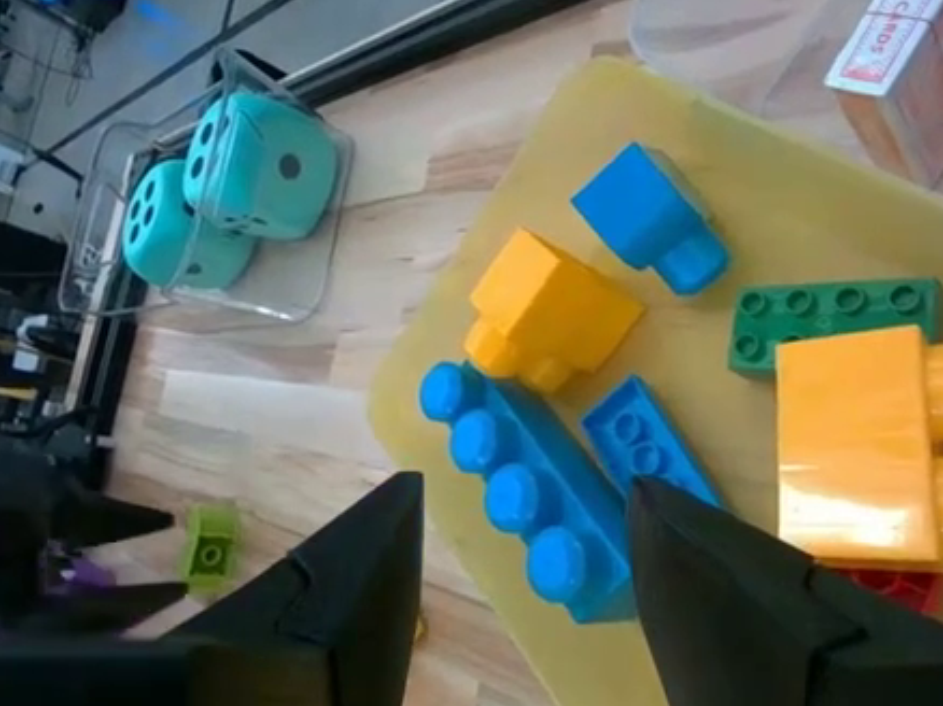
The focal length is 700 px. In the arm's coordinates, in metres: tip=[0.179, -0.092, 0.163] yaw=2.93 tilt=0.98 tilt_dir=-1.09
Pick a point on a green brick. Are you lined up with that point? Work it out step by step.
Green brick: pixel (784, 313)
Spot straight below the gripper: (863, 565)
Gap right in the picture ≈ -0.004 m
Gap up in the picture ≈ 0.086 m
Picture right, in the arm's axes = (cos(yaw), sin(yaw)) = (cos(2.93), sin(2.93)) = (-0.978, 0.210)
Picture up, in the arm's axes = (-sin(yaw), cos(yaw)) = (-0.210, -0.978)
Move = gap right * picture right + gap up * picture up = -0.004 * (-0.978, 0.210) + 0.086 * (-0.210, -0.978) = (-0.014, -0.085) m
Goal = tip + move = (0.179, -0.092) + (-0.014, -0.085) = (0.165, -0.177) m
Distance to move = sqrt((-0.014)^2 + (-0.085)^2) = 0.086 m
Lined up (within 0.02 m)? 0.086 >= 0.02, so no
